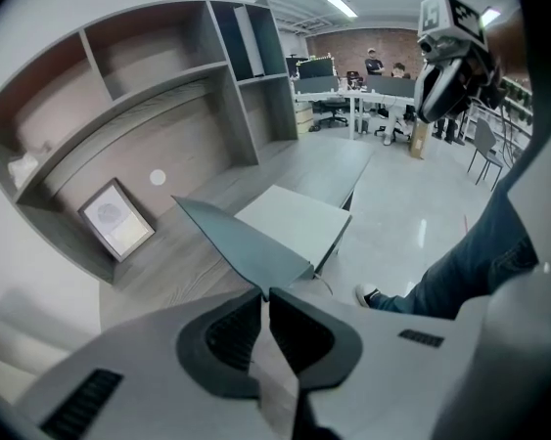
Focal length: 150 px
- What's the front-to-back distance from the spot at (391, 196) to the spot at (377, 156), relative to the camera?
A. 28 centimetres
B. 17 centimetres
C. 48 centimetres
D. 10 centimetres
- C
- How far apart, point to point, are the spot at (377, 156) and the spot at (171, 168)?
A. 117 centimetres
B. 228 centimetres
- B
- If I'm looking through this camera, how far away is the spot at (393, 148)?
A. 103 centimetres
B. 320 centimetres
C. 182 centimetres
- C
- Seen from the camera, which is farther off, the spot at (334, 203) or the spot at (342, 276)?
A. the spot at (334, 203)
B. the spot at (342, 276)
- B
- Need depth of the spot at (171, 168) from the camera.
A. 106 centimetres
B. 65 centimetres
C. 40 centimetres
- C
